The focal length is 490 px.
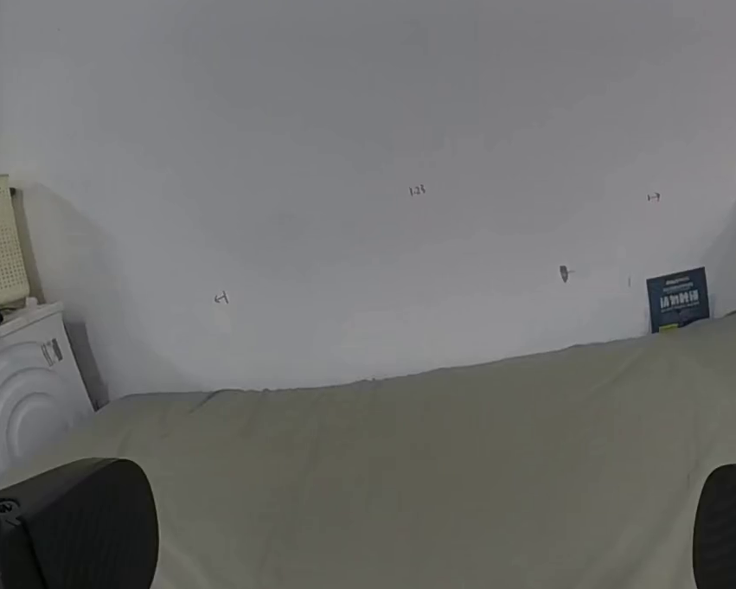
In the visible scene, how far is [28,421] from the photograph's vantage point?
1.265m

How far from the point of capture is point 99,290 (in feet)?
5.168

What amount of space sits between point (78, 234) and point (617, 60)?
177.2 centimetres

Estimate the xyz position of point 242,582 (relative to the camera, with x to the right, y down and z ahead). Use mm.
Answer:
(-190, 422, 635)

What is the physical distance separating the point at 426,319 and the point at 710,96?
985 millimetres

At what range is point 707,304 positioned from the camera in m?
1.139

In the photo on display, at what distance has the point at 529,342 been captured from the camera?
4.194ft

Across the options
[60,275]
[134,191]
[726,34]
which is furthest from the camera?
[60,275]

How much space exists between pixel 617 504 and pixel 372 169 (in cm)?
96.9

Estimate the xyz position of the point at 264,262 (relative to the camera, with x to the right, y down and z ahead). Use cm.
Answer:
(-29.8, -8.8, 139.2)

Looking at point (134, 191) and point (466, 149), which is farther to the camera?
point (134, 191)

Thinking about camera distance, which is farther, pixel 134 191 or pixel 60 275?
pixel 60 275

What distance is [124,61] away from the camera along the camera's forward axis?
134.1cm

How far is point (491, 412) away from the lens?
984 mm

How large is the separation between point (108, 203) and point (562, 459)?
4.906 ft

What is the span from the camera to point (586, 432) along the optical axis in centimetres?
80.6

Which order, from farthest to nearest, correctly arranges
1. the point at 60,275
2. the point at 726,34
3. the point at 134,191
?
the point at 60,275, the point at 134,191, the point at 726,34

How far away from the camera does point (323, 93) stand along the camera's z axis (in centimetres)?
123.1

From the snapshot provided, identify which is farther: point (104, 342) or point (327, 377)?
point (104, 342)

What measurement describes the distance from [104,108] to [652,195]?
5.497 ft

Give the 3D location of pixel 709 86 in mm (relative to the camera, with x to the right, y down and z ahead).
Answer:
(887, -527, 990)

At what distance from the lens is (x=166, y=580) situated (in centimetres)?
64.7

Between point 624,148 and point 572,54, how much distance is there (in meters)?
0.278
